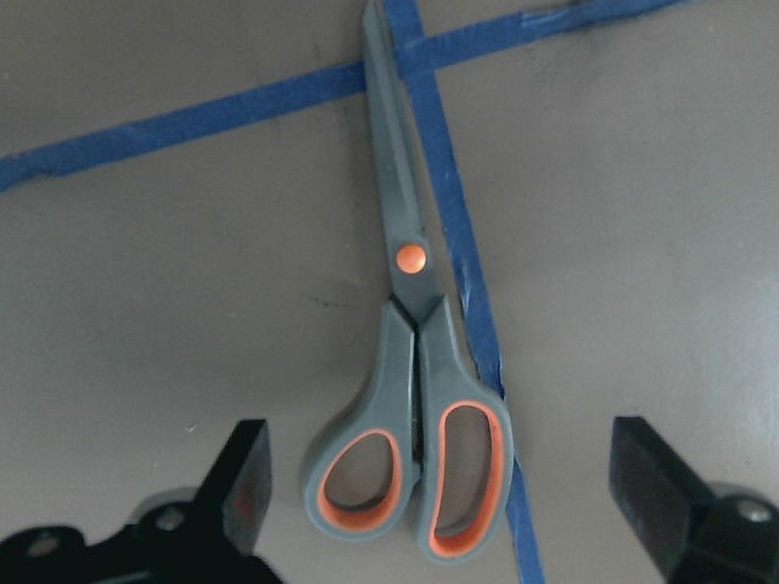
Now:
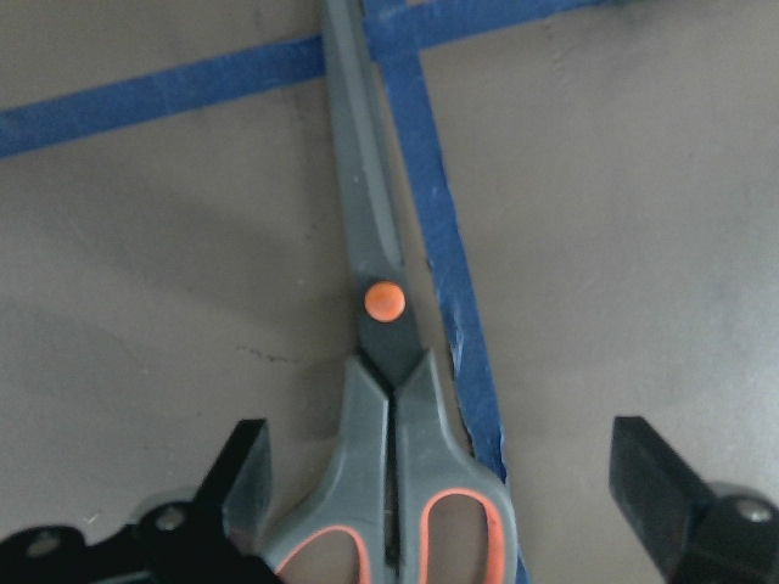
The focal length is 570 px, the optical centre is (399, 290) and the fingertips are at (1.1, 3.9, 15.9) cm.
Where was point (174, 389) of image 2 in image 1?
[253, 329]
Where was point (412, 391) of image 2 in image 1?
[431, 327]
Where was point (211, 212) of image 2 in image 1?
[281, 195]
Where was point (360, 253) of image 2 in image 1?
[392, 223]
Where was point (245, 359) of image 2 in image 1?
[306, 305]
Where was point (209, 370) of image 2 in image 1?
[280, 314]
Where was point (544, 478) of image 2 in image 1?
[534, 396]
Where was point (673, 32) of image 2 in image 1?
[626, 50]
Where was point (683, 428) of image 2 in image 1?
[642, 359]
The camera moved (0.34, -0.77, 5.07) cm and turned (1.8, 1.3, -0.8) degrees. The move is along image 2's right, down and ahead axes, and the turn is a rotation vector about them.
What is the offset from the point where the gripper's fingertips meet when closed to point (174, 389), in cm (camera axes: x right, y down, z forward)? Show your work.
Same point in image 1: (253, 329)
Lens distortion: small
Without the rotation = (253, 329) rotated by (-1.8, -1.3, 0.8) degrees = (238, 345)
Parallax in x = 238 - 174 = 64 px
Pixels from centre = 238 - 399 = -161 px
Depth = (focal length × move right - pixels from centre × move ahead) / parallax = (570 × 0.34 - (-161) × 5.07) / 64 = (193.8 - (-816.27)) / 64 = 1010.07 / 64 = 15.8 cm
Right of the camera = (x - centre x) × depth / focal length = (174 - 399) × 15.8 / 570 = -6.2 cm
Down from the camera = (y - centre y) × depth / focal length = (389 - 290) × 15.8 / 570 = 2.7 cm
From the fingertips = (right, down, depth) - fingertips = (-6.2, 2.7, 15.8) - (1.1, 3.9, 15.9) = (-7.3, -1.2, -0.1) cm
Between the fingers? no
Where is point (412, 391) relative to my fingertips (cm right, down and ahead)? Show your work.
Same point in image 1: (431, 327)
Lens distortion: small
Without the rotation = (431, 327) rotated by (-1.8, -1.3, 0.8) degrees = (417, 345)
Parallax in y = 345 - 391 = -46 px
Pixels from centre = 345 - 290 = 55 px
Depth = (focal length × move down - pixels from centre × move ahead) / parallax = (570 × (-0.77) - 55 × 5.07) / (-46) = (-438.9 - 278.85) / (-46) = -717.75 / (-46) = 15.6 cm
Right of the camera = (x - centre x) × depth / focal length = (412 - 399) × 15.6 / 570 = 0.4 cm
Down from the camera = (y - centre y) × depth / focal length = (391 - 290) × 15.6 / 570 = 2.8 cm
From the fingertips = (right, down, depth) - fingertips = (0.4, 2.8, 15.6) - (1.1, 3.9, 15.9) = (-0.7, -1.1, -0.3) cm
Between the fingers? maybe
